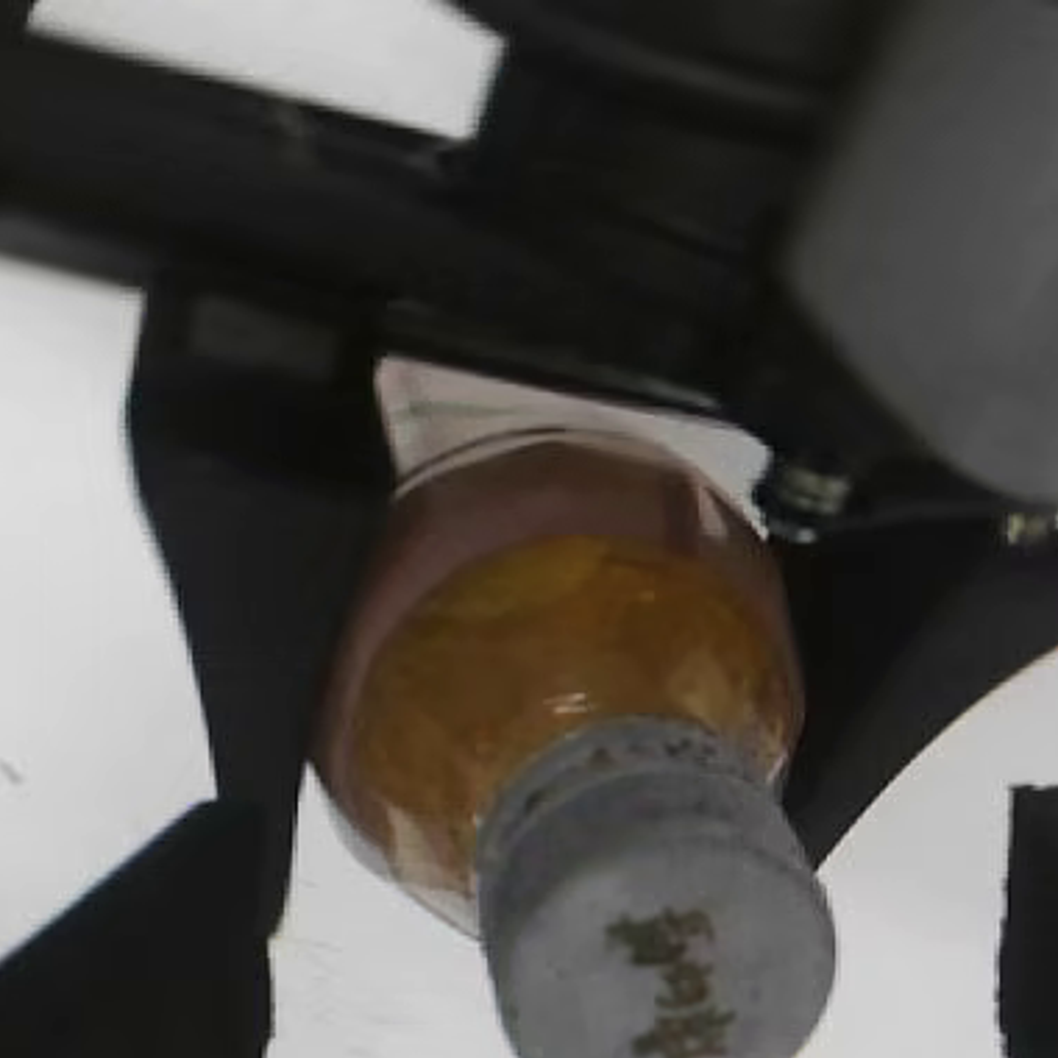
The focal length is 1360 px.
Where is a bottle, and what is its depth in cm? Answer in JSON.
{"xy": [563, 716], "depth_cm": 13.5}
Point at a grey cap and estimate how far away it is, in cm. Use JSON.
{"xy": [658, 925], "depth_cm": 11.2}
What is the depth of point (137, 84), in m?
0.12
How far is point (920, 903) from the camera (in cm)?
38.1
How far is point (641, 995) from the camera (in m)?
0.11
